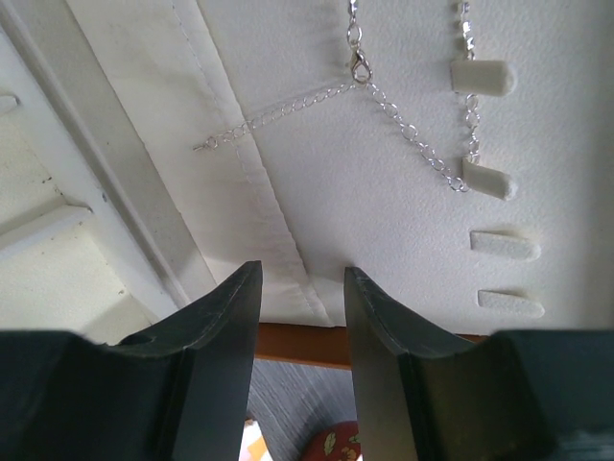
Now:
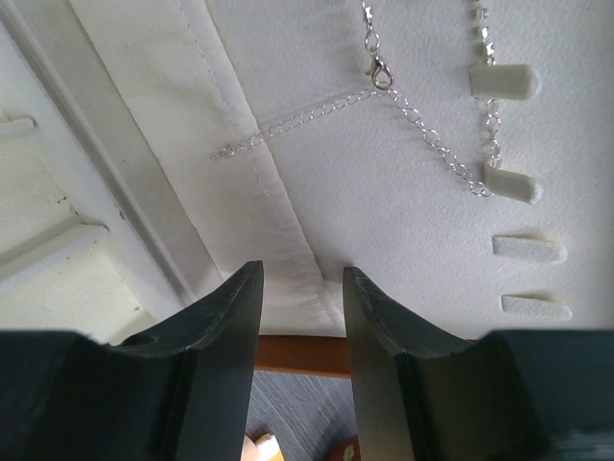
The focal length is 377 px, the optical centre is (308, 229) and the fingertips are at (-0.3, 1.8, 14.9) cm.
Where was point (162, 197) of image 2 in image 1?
[147, 181]
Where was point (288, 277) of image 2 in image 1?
[271, 265]
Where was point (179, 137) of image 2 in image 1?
[164, 121]
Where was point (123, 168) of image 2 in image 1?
[107, 150]
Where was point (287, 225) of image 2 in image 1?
[270, 213]
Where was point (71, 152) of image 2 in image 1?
[54, 132]
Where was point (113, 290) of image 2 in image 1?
[98, 272]
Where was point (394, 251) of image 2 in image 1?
[374, 242]
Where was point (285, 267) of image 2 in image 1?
[268, 255]
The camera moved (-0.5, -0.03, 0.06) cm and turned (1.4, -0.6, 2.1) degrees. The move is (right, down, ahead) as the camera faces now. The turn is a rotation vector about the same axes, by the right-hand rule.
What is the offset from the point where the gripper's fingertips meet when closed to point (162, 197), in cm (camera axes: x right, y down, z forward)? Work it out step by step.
Same point in image 1: (147, 181)
Lens distortion: small, but the parallax is too slight for a reliable depth
Depth ≈ 15.1 cm
Right of the camera = (x − centre x) × depth ÷ focal length = (162 − 308) × 15.1 ÷ 377 = -5.8 cm
Down from the camera = (y − centre y) × depth ÷ focal length = (197 − 229) × 15.1 ÷ 377 = -1.3 cm
Offset = (right, down, depth) − fingertips = (-5.8, -1.3, 15.1) − (-0.3, 1.8, 14.9) = (-5.5, -3.1, 0.2) cm
Would closing now pinch that exact spot? no
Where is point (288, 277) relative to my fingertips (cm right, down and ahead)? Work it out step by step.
Same point in image 1: (271, 265)
Lens distortion: small
With the camera's turn undone = (271, 265) rotated by (-1.4, 0.6, -2.1) degrees = (276, 276)
Shift in x = 276 − 288 = -12 px
Pixels from centre = 276 − 308 = -32 px
Depth = (focal length × move right − pixels from centre × move ahead) ÷ shift = (377 × (-0.5) − (-32) × 0.06) ÷ (-12) = (-188.5 − (-1.92)) ÷ (-12) = -186.58 ÷ (-12) = 15.5 cm
Right of the camera = (x − centre x) × depth ÷ focal length = (288 − 308) × 15.5 ÷ 377 = -0.8 cm
Down from the camera = (y − centre y) × depth ÷ focal length = (277 − 229) × 15.5 ÷ 377 = 2.0 cm
Offset = (right, down, depth) − fingertips = (-0.8, 2.0, 15.5) − (-0.3, 1.8, 14.9) = (-0.5, 0.2, 0.6) cm
Would closing now pinch that exact spot? yes
